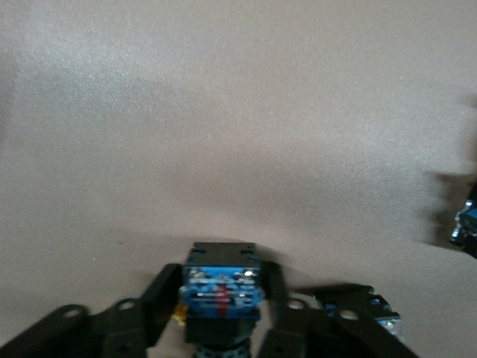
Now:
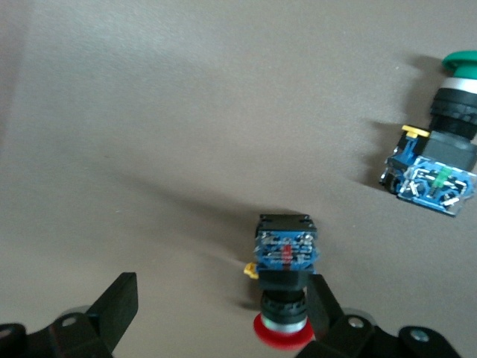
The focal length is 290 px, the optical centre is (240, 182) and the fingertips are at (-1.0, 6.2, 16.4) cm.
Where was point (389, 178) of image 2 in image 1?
[463, 237]
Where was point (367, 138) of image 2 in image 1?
[432, 193]
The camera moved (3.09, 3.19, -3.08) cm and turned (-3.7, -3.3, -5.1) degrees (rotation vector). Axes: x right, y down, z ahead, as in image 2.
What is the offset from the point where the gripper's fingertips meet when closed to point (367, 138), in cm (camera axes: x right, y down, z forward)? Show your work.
In image 1: (432, 193)
Lens distortion: small
With the camera's turn undone = (432, 193) rotated by (3.7, 3.3, 5.1) degrees = (456, 193)
Shift in x = 456 - 367 = 89 px
Pixels from centre = 456 - 240 = 216 px
Depth = (focal length * move right - pixels from centre * move ahead) / shift = (290 * 3.09 - 216 * (-3.08)) / 89 = (896.1 - (-665.28)) / 89 = 1561.38 / 89 = 17.5 cm
Right of the camera = (x - centre x) * depth / focal length = (367 - 240) * 17.5 / 290 = 7.7 cm
Down from the camera = (y - centre y) * depth / focal length = (138 - 182) * 17.5 / 290 = -2.7 cm
Offset = (right, down, depth) - fingertips = (7.7, -2.7, 17.5) - (-1.0, 6.2, 16.4) = (8.7, -8.9, 1.1) cm
Between the fingers? no
